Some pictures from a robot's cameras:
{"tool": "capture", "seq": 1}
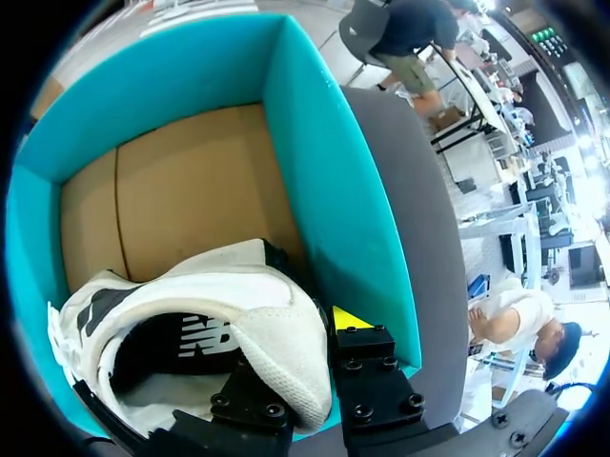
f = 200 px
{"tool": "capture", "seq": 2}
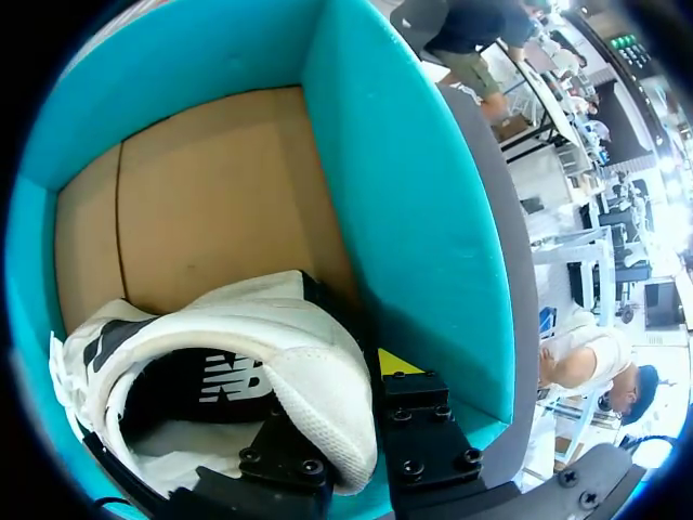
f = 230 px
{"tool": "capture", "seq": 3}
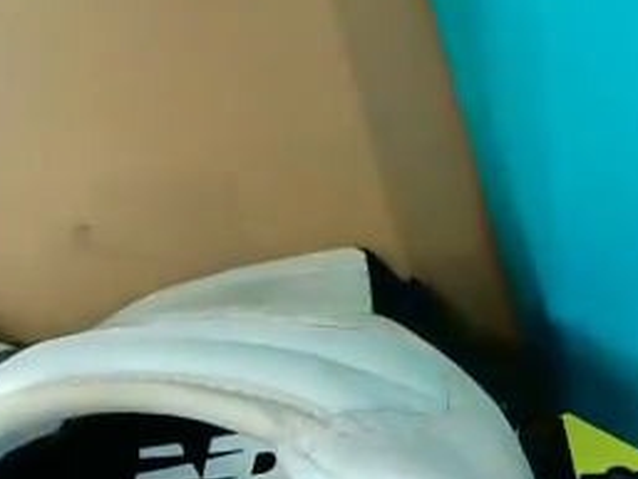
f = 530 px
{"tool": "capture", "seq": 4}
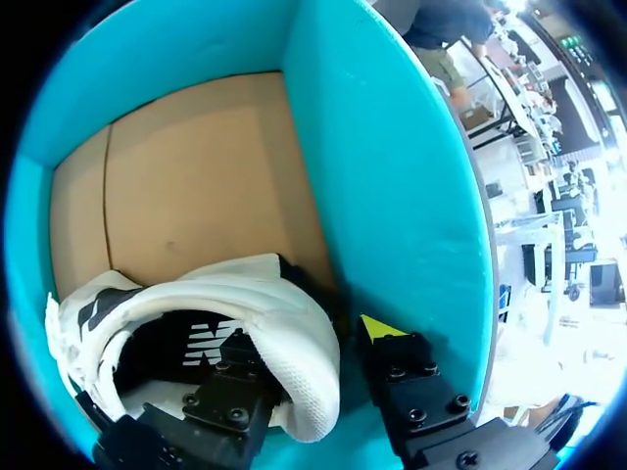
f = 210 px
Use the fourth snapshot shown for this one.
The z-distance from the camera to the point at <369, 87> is 7.1 cm.
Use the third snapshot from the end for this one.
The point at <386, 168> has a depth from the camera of 10.7 cm.
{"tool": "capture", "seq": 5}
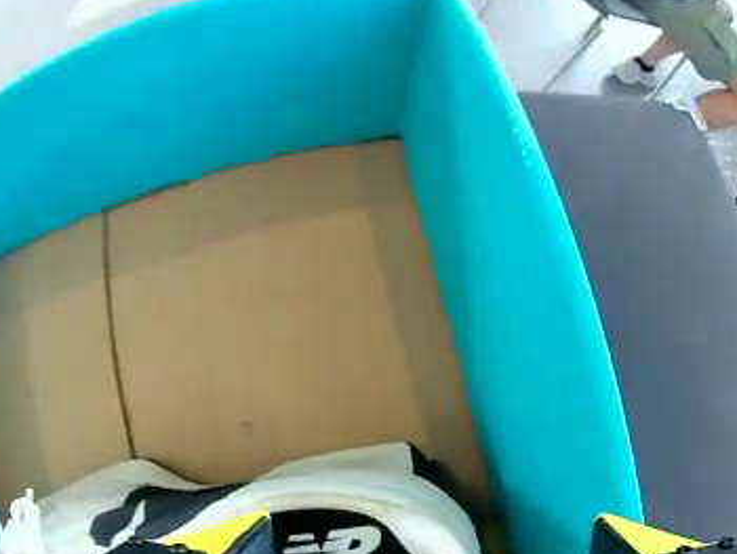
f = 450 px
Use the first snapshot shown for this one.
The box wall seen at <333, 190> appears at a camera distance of 13.0 cm.
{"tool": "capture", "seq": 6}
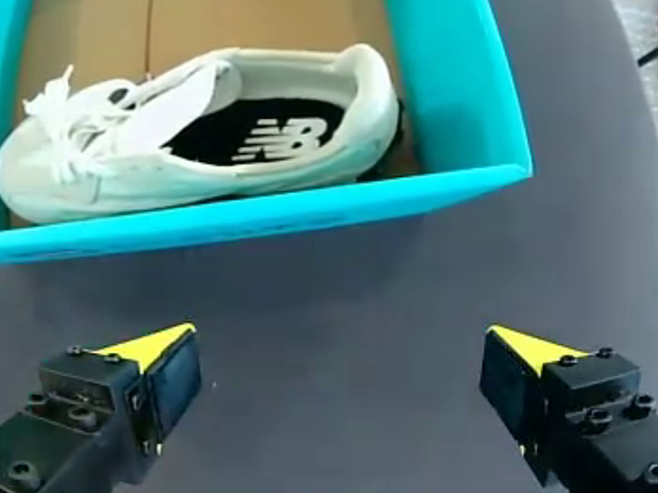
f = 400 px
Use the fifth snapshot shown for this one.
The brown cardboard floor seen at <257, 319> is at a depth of 25.4 cm.
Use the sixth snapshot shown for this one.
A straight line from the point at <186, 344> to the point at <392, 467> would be 26.8 cm long.
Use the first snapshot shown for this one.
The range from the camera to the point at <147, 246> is 15.6 cm.
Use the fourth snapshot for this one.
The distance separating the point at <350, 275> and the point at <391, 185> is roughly 8.5 cm.
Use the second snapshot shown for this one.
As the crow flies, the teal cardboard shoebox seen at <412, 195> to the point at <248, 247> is 12.9 cm.
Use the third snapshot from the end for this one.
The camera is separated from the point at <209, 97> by 14.1 cm.
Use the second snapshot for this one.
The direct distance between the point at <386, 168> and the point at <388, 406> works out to 10.7 cm.
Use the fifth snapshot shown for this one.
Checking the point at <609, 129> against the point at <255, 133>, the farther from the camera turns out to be the point at <609, 129>.
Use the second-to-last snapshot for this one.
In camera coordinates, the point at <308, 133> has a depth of 26.9 cm.
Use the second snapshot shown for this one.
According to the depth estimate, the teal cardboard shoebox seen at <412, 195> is 9.6 cm from the camera.
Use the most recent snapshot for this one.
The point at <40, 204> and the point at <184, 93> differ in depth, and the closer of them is the point at <184, 93>.
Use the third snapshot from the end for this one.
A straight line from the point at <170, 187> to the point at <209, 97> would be 9.8 cm long.
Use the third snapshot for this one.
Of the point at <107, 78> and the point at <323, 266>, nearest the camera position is the point at <323, 266>.
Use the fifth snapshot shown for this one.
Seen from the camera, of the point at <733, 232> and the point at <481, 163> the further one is the point at <733, 232>.
